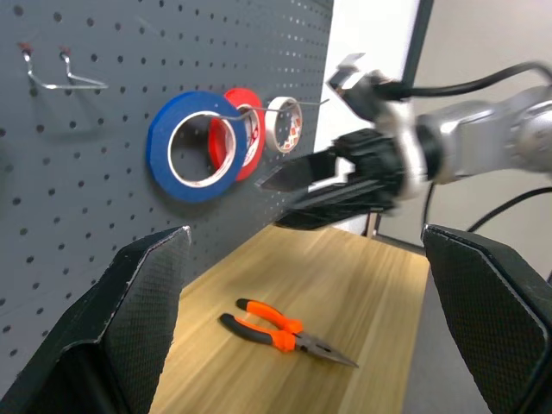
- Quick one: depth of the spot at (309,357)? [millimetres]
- 373 millimetres
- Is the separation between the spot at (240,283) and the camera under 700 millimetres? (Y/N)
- Y
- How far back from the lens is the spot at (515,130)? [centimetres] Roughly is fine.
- 27 centimetres
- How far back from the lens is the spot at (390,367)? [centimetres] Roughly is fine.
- 37 centimetres
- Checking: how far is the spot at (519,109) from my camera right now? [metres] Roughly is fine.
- 0.26 metres
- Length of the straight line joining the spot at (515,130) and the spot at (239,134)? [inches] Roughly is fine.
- 10 inches
